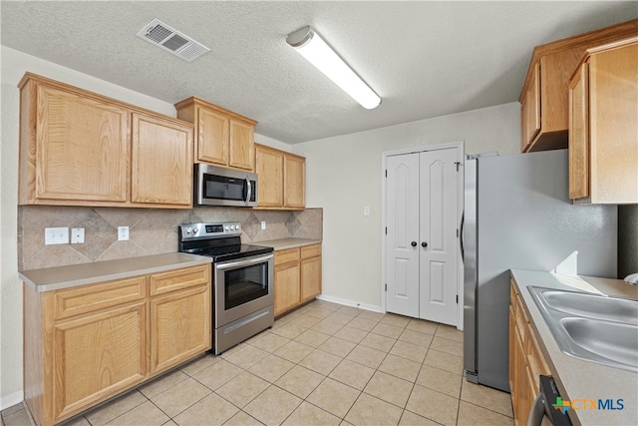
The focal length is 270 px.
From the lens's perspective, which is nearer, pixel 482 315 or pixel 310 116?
pixel 482 315

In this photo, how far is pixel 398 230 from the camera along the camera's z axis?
339 cm

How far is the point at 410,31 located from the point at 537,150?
156 centimetres

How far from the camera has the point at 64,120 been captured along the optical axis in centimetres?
180

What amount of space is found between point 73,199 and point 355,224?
291 centimetres

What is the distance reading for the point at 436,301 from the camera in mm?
3139

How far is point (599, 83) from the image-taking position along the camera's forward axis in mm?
1383

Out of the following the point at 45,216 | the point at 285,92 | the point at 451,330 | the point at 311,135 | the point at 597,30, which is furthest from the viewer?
the point at 311,135

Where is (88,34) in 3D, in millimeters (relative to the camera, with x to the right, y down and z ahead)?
(-1424, -1101, 1653)

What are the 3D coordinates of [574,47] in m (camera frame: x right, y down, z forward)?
(1.63, -1.05, 1.71)

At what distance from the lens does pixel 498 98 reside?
2.60m

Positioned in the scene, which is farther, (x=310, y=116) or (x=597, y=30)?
(x=310, y=116)

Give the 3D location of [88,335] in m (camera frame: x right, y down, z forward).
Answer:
(-1.45, 0.77, 1.68)

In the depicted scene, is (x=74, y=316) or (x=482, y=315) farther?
(x=482, y=315)

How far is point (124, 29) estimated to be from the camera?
1.62 metres

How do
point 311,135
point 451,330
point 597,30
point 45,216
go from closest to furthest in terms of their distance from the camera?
point 597,30, point 45,216, point 451,330, point 311,135

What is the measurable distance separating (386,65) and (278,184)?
210cm

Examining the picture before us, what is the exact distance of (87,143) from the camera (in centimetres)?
190

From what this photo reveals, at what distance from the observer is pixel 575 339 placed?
1.17 metres

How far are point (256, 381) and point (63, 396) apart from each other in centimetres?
116

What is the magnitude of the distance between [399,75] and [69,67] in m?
2.54

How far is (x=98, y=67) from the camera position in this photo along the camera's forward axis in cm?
202

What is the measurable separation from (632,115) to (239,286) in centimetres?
298
